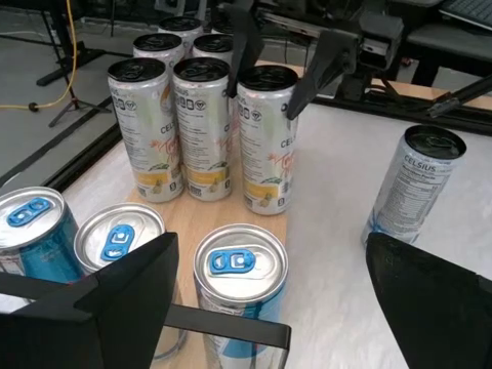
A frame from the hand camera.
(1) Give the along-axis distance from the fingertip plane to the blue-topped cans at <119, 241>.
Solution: Roughly 0.069 m.
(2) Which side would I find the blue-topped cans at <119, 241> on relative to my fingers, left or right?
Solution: left
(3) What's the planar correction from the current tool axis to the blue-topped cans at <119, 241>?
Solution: Left by 0.079 m, then down by 0.037 m.
